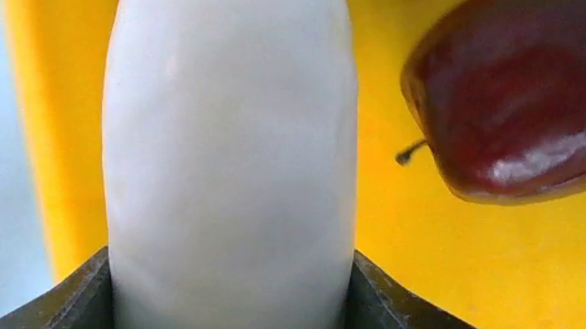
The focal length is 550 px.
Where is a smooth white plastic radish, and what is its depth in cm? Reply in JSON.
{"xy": [231, 74], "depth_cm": 9.6}
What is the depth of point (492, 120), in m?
0.161
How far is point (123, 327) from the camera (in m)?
0.119
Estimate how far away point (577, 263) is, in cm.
21.1
